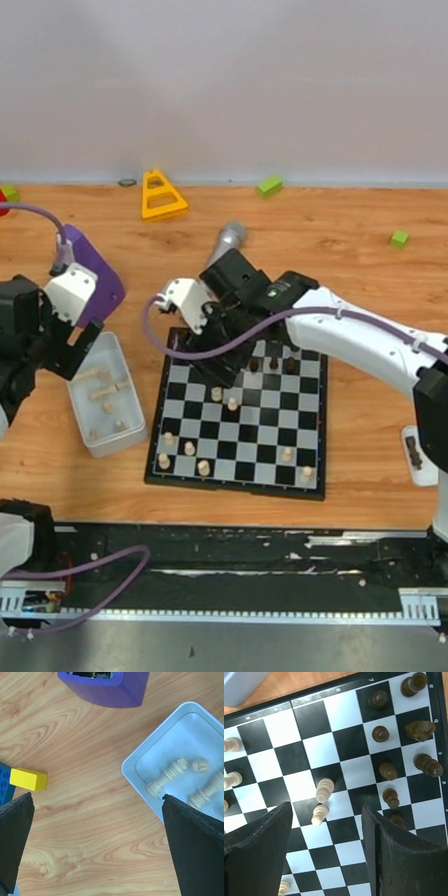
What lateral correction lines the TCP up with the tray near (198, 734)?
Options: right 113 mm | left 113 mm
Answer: right 113 mm
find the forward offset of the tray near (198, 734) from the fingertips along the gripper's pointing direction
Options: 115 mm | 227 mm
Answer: 115 mm
